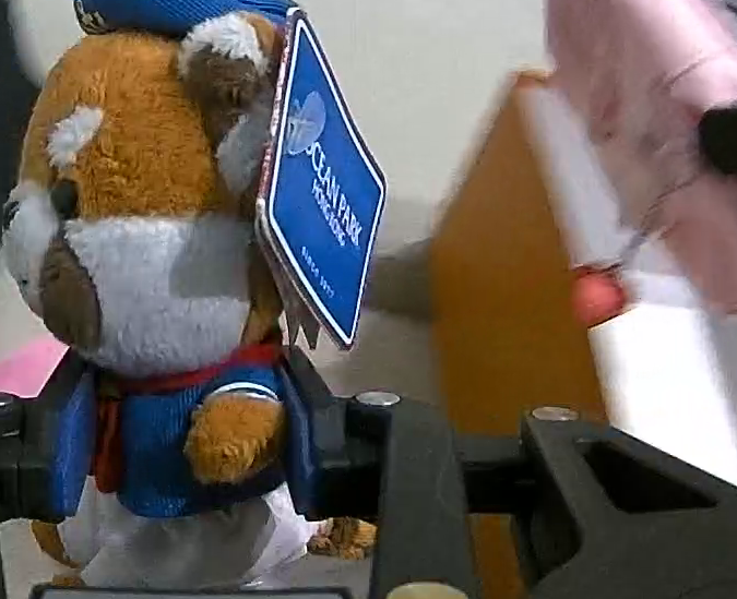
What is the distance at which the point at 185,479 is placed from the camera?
12.4cm

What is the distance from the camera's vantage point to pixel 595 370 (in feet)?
0.838

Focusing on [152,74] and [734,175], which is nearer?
[152,74]

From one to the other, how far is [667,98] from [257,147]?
0.137m

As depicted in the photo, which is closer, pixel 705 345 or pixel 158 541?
pixel 158 541

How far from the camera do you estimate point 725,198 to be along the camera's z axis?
0.639 feet

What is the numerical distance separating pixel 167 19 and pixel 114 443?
6.8 cm

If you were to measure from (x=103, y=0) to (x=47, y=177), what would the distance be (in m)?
0.031

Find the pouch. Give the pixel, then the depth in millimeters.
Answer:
(676,120), 205 millimeters

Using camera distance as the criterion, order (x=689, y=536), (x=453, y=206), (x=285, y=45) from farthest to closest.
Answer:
(x=453, y=206), (x=285, y=45), (x=689, y=536)

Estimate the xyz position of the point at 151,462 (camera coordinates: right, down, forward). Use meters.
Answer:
(-0.033, 0.026, 0.123)

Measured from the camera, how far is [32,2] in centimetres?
51.3

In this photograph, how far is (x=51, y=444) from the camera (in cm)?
9.6

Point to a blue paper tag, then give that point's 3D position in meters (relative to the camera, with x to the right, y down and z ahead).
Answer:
(321, 179), at (-0.007, -0.019, 0.125)

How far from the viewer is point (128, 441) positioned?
0.124 metres

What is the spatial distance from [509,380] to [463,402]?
0.149ft

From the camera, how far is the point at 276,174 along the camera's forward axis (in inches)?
4.55

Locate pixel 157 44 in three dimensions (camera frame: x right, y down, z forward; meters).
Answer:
(-0.032, -0.040, 0.119)

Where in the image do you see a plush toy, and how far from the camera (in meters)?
(153, 206), 0.114 meters

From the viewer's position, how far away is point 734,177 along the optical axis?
0.187 metres
